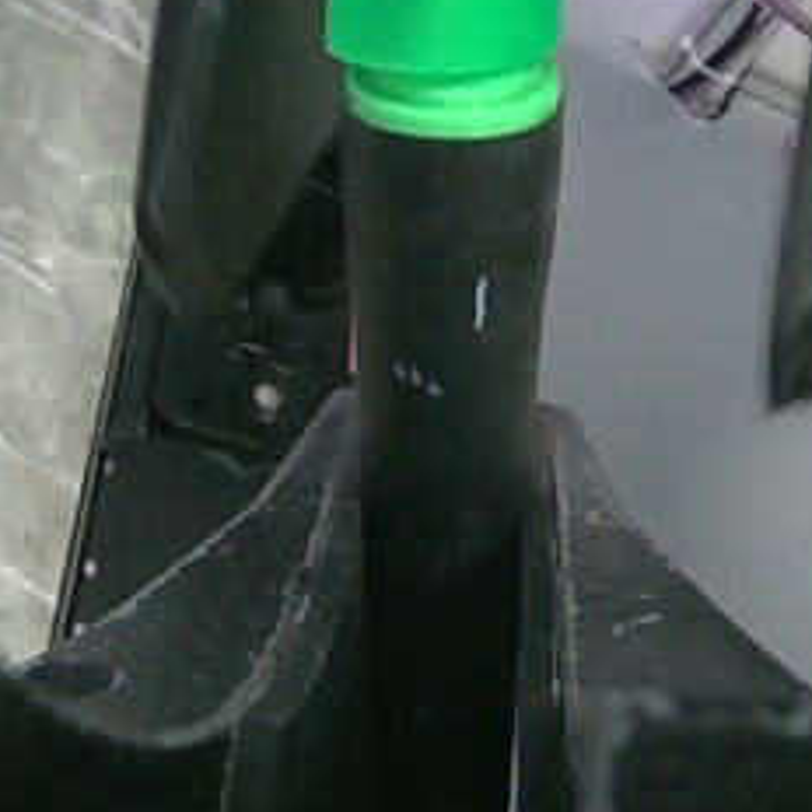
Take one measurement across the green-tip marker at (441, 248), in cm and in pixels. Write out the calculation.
Physical span ≈ 1.4 cm
Edge pixels: (350, 245), (546, 252)
Span in pixels = √((546 − 350)² + (252 − 245)²) = 196 px
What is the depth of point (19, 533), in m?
0.405
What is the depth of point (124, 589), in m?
0.408
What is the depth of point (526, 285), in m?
0.103
